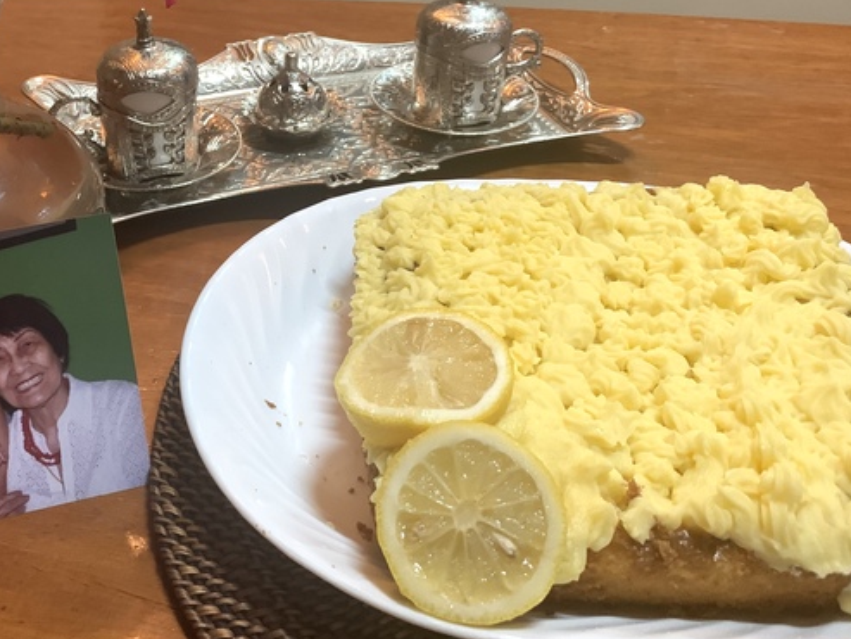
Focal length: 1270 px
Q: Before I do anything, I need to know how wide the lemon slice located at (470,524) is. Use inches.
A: 2.4 inches
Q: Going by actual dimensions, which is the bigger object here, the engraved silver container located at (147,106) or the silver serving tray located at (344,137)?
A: The silver serving tray
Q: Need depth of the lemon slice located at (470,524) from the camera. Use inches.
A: 16.7 inches
